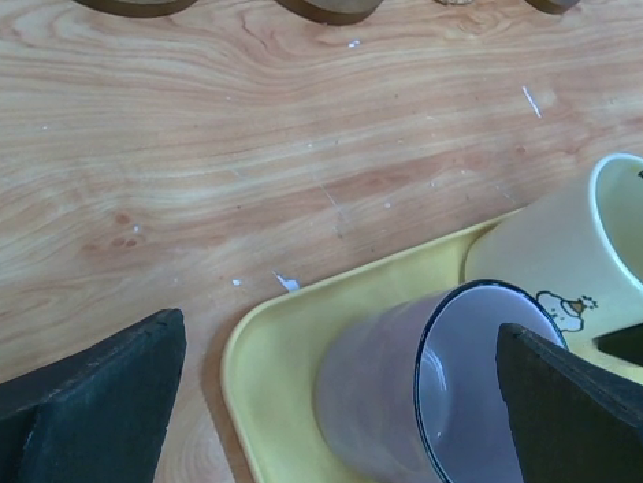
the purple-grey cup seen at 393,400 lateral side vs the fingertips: Right
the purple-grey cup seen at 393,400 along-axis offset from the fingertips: 6 millimetres
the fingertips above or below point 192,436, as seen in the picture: Above
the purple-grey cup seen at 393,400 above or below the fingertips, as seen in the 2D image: Below
